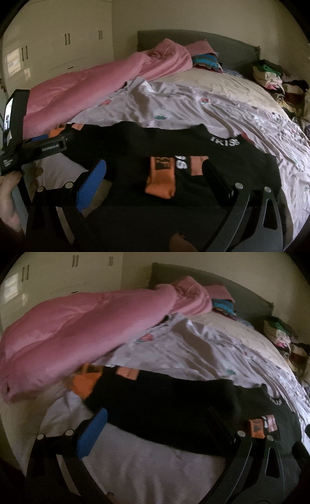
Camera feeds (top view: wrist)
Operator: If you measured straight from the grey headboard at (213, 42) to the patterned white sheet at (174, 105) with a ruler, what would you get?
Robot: Approximately 1714 millimeters.
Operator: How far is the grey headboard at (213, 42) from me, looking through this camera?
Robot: Approximately 1315 millimeters.
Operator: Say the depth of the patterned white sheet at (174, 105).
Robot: Approximately 435 millimeters.
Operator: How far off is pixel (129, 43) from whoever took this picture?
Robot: Approximately 1955 millimeters.
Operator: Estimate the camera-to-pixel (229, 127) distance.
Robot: Approximately 326 millimeters.
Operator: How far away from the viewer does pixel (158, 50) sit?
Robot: Approximately 1110 millimeters.
